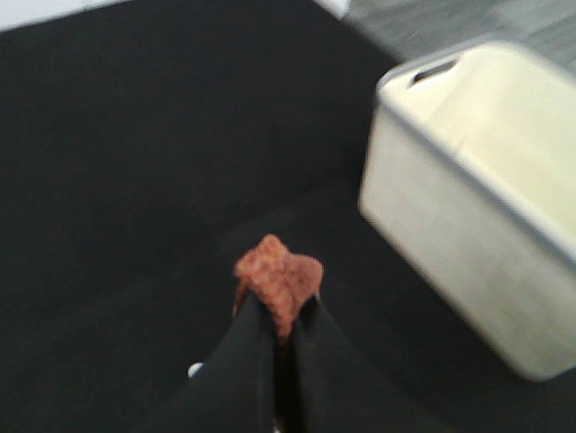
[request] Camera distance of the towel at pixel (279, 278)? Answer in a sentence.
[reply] Along the camera's viewing axis, the towel at pixel (279, 278) is 10.9 cm out.
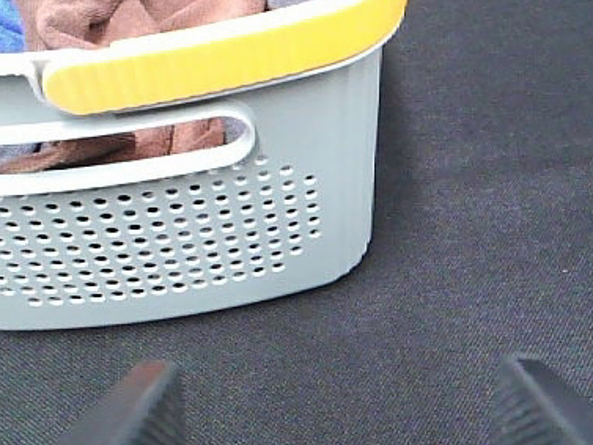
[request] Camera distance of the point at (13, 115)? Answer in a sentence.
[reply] Along the camera's viewing axis, the point at (13, 115) is 29.7 cm out.
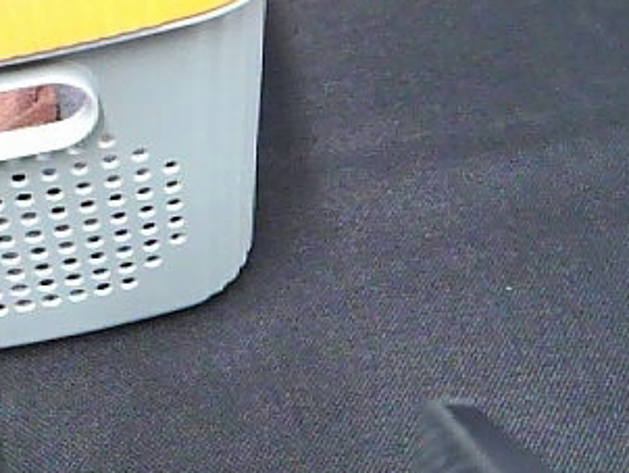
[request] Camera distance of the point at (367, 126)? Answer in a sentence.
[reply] Along the camera's viewing axis, the point at (367, 126) is 50.3 cm out.
